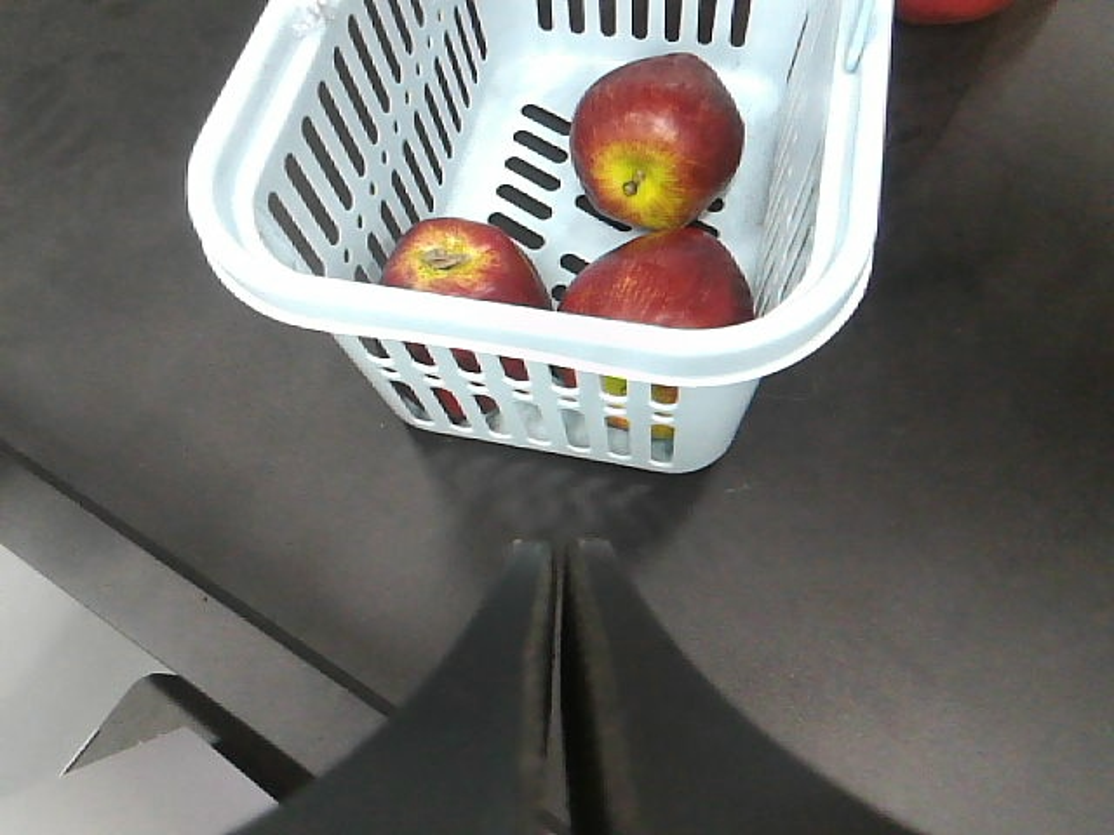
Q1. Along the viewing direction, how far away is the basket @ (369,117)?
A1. About 34.4 centimetres.

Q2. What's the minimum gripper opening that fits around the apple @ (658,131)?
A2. About 7.1 centimetres.

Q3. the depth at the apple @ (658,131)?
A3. 35.0 centimetres, roughly.

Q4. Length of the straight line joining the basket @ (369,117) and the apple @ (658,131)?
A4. I'd say 11.6 centimetres.

